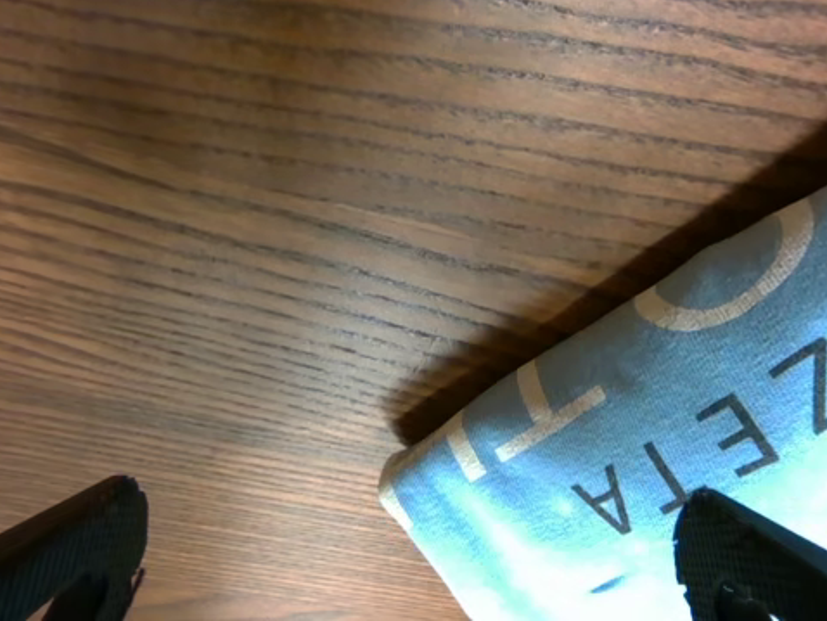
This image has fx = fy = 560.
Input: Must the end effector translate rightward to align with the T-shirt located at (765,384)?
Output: Yes.
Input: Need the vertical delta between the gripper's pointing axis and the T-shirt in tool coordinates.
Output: To bring the jaws onto the T-shirt vertically in the wrist view, the gripper should travel 0.1 inches up.
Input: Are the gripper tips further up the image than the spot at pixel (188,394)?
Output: No.
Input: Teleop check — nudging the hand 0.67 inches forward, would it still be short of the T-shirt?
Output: Yes.
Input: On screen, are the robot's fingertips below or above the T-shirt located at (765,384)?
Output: The robot's fingertips appear below the T-shirt located at (765,384) in the picture.
